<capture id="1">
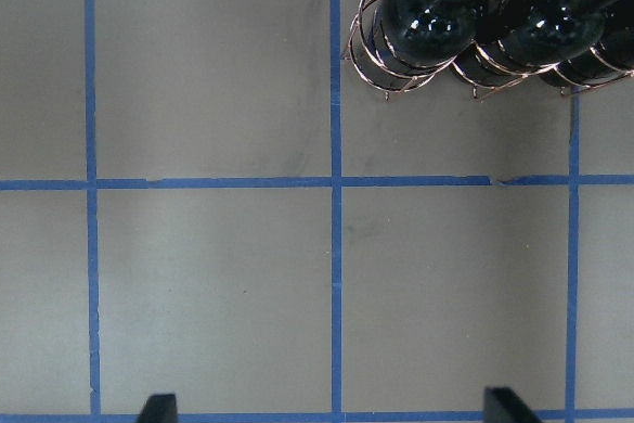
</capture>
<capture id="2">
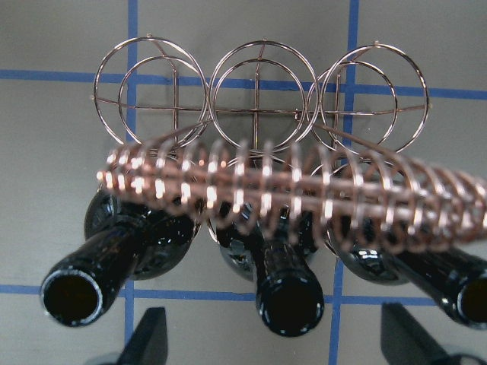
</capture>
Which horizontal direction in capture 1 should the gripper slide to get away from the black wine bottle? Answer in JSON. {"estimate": "left"}
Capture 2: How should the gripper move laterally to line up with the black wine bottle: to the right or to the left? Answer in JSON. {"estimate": "left"}
